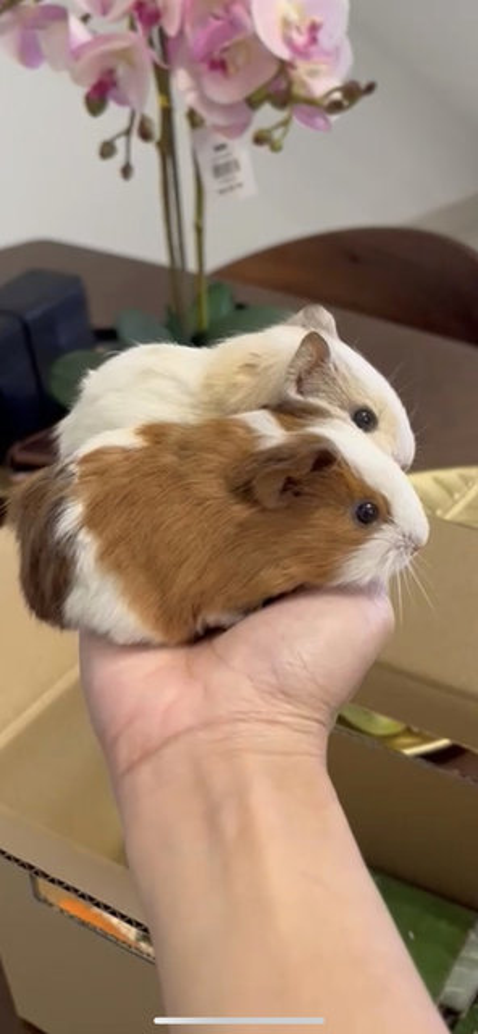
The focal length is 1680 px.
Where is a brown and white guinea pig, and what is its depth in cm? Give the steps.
Position in the image: (207, 524)
Edges: (20, 550), (414, 491)
Apparent span = √((414 − 20)² + (550 − 491)²) = 398 px
Real span ≈ 11.8 cm
Distance = focal length × real span / apparent span = 1680 × 11.8 / 398 = 49.8 cm
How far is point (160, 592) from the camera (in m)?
0.500
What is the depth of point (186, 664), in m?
0.527
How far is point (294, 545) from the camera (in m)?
0.499
